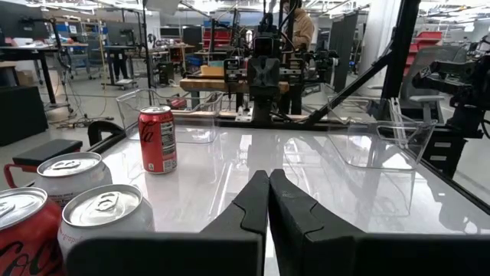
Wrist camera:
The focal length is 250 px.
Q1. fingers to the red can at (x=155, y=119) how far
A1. 379 millimetres

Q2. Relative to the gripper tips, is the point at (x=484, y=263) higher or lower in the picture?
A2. lower

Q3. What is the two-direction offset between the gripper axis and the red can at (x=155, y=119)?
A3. 174 millimetres left; 62 millimetres down

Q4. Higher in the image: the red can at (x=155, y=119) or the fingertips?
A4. the red can at (x=155, y=119)

